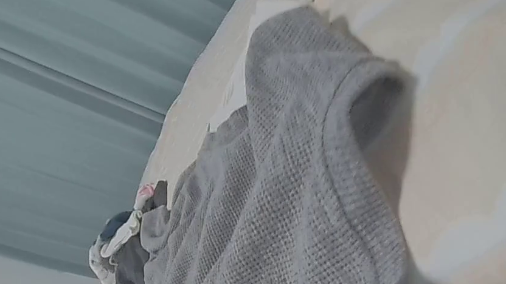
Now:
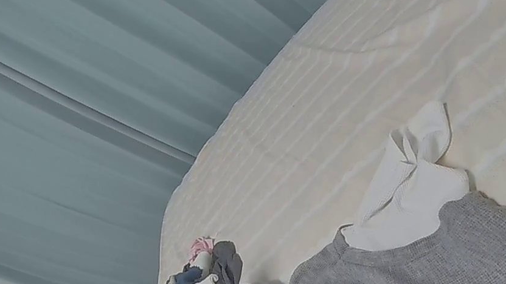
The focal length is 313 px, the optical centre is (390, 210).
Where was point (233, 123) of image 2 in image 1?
[197, 74]
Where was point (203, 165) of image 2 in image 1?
[172, 121]
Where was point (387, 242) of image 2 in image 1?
[234, 116]
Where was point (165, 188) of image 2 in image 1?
[144, 152]
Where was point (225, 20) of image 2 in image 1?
out of view
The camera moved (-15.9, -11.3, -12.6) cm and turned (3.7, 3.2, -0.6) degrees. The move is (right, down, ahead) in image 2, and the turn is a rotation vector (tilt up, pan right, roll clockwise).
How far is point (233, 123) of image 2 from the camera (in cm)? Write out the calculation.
In image 1: (197, 74)
Lens distortion: too large to triangulate
Depth by eye ≈ 110.8 cm
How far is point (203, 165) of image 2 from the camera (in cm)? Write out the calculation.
In image 1: (172, 121)
Lens distortion: too large to triangulate
Depth by eye ≈ 117.9 cm
